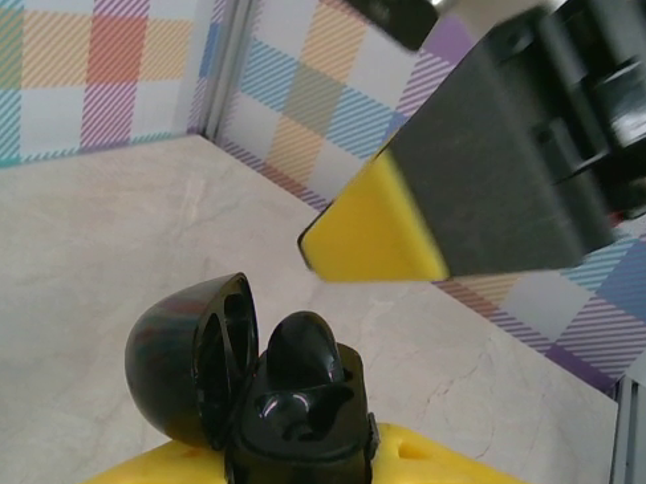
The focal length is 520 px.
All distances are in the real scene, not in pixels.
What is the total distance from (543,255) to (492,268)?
1.2 centimetres

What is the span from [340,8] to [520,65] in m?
0.68

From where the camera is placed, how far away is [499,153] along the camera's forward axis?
128mm

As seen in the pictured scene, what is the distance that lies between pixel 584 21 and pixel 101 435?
0.37 metres

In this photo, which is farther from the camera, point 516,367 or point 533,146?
point 516,367

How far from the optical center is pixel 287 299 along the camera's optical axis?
572 mm

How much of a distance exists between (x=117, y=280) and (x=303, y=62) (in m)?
0.47

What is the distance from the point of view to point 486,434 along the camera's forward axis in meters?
0.50

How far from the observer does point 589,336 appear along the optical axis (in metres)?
0.70

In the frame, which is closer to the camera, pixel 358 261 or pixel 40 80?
pixel 358 261

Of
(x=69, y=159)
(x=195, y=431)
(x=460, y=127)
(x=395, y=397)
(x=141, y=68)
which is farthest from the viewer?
(x=141, y=68)

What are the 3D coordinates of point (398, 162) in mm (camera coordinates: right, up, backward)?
(18, 19, -128)

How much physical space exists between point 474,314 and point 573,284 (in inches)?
5.47

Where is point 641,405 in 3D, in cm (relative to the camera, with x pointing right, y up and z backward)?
(39.1, -20.1, -64.6)

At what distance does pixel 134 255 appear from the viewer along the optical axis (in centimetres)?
54.0

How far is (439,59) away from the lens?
710 millimetres

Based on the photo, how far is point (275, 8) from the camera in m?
0.81

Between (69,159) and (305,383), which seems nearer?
(305,383)

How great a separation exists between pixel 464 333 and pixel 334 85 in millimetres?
410

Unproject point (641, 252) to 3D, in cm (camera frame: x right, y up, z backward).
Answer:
(38.8, -1.3, -64.9)

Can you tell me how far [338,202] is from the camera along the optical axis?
13.8cm

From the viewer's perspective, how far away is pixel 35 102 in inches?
24.25

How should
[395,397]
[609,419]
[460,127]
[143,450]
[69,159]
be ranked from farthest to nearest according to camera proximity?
[69,159], [609,419], [395,397], [143,450], [460,127]
